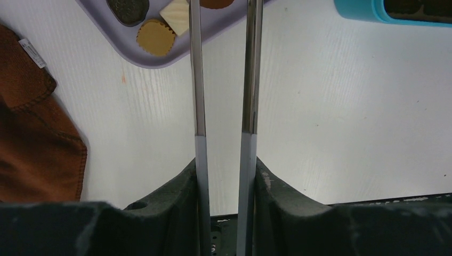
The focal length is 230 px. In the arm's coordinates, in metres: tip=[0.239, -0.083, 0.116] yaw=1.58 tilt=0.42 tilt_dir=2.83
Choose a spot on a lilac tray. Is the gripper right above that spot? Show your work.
Lilac tray: pixel (220, 18)
Spot straight below the gripper: (212, 99)
Gap right in the picture ~ 0.009 m
Gap up in the picture ~ 0.078 m
Picture right, in the arm's axes = (cos(yaw), sin(yaw)) = (cos(1.58), sin(1.58)) = (-0.009, 1.000)
Picture up, in the arm's axes = (-sin(yaw), cos(yaw)) = (-1.000, -0.009)
Move = gap right * picture right + gap up * picture up = 0.009 * (-0.009, 1.000) + 0.078 * (-1.000, -0.009) = (-0.078, 0.008) m
Target = tip + move = (0.239, -0.083) + (-0.078, 0.008) = (0.161, -0.075) m
Length of the move = sqrt((-0.078)**2 + 0.008**2) = 0.078 m
Lined up (within 0.02 m)? 0.078 >= 0.02, so no
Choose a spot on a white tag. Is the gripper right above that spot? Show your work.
White tag: pixel (25, 45)
Spot straight below the gripper: (212, 99)
Gap right in the picture ~ -0.154 m
Gap up in the picture ~ 0.060 m
Picture right, in the arm's axes = (cos(yaw), sin(yaw)) = (cos(1.58), sin(1.58)) = (-0.009, 1.000)
Picture up, in the arm's axes = (-sin(yaw), cos(yaw)) = (-1.000, -0.009)
Move = gap right * picture right + gap up * picture up = -0.154 * (-0.009, 1.000) + 0.060 * (-1.000, -0.009) = (-0.059, -0.155) m
Target = tip + move = (0.239, -0.083) + (-0.059, -0.155) = (0.180, -0.238) m
Length of the move = sqrt((-0.059)**2 + (-0.155)**2) = 0.166 m
Lined up (within 0.02 m)? 0.166 >= 0.02, so no
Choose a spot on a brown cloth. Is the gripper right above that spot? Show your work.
Brown cloth: pixel (42, 149)
Spot straight below the gripper: (212, 99)
Gap right in the picture ~ -0.167 m
Gap up in the picture ~ -0.032 m
Picture right, in the arm's axes = (cos(yaw), sin(yaw)) = (cos(1.58), sin(1.58)) = (-0.009, 1.000)
Picture up, in the arm's axes = (-sin(yaw), cos(yaw)) = (-1.000, -0.009)
Move = gap right * picture right + gap up * picture up = -0.167 * (-0.009, 1.000) + (-0.032) * (-1.000, -0.009) = (0.034, -0.167) m
Target = tip + move = (0.239, -0.083) + (0.034, -0.167) = (0.273, -0.250) m
Length of the move = sqrt(0.034**2 + (-0.167)**2) = 0.170 m
Lined up (within 0.02 m)? 0.170 >= 0.02, so no
